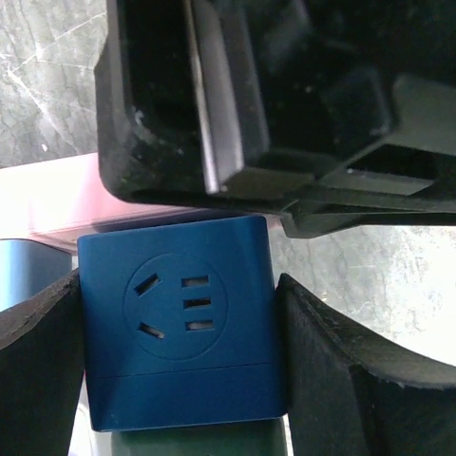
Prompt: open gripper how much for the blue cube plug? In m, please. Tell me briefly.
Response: Something like 0.055 m.

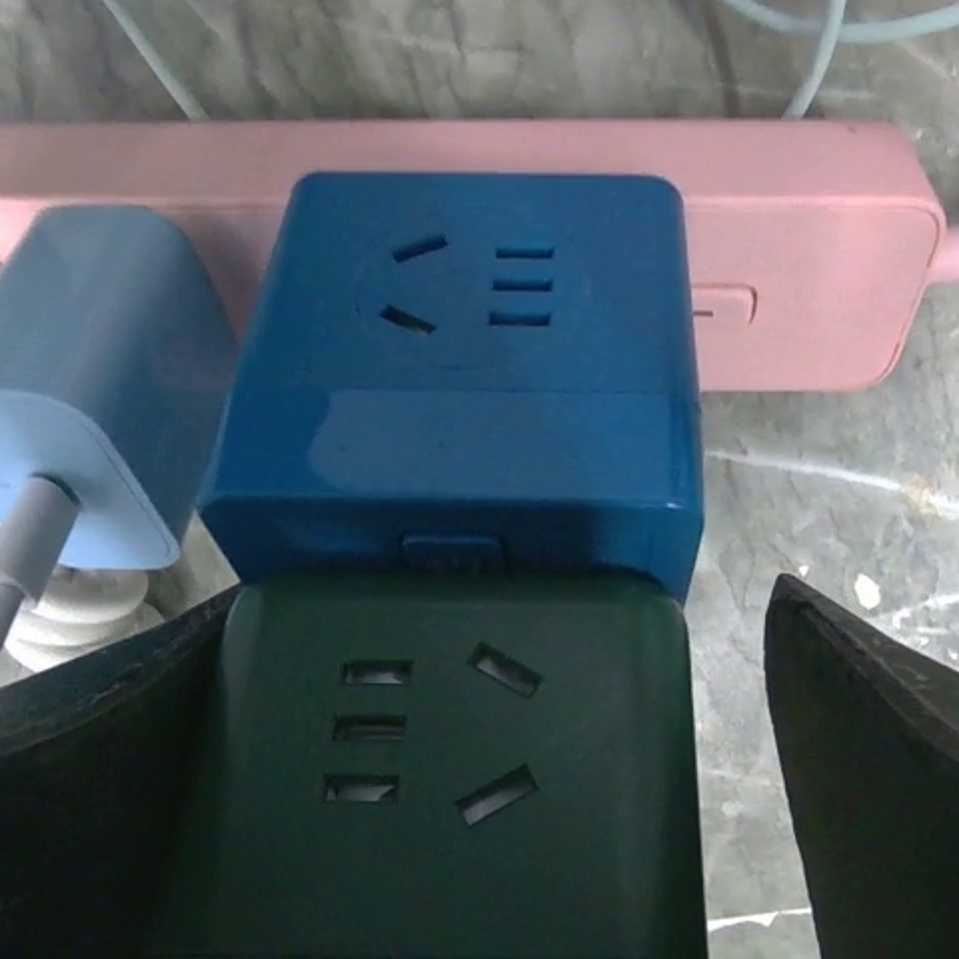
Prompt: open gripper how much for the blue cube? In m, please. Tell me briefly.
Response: Something like 0.058 m.

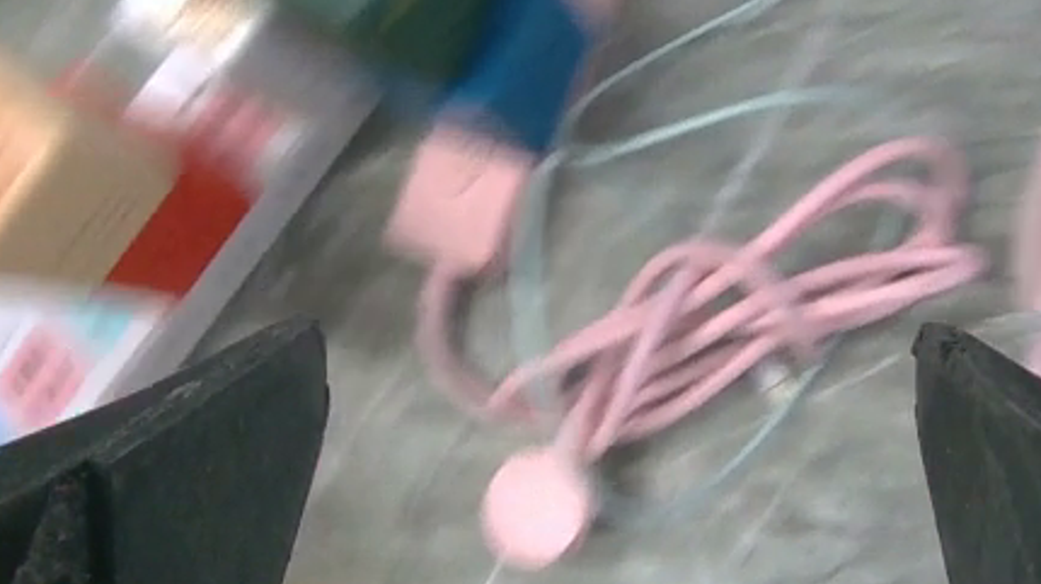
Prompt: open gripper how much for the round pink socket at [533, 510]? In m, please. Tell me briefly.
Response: Something like 0.039 m.

